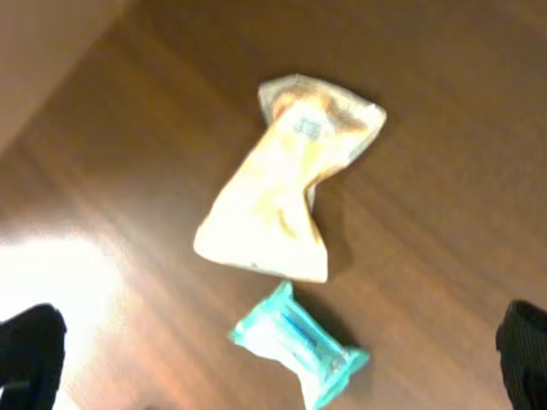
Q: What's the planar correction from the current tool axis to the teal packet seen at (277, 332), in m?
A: 0.019 to the left, then 0.241 down
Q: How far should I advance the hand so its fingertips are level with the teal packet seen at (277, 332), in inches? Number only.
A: 9.0
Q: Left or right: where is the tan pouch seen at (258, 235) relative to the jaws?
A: left
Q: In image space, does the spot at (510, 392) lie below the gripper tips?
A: yes
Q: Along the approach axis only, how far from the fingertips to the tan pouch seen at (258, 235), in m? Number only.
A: 0.292
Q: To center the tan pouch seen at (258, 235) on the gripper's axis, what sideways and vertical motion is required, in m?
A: 0.040 to the left, then 0.168 down
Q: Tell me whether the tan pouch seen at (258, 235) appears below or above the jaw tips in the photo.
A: above
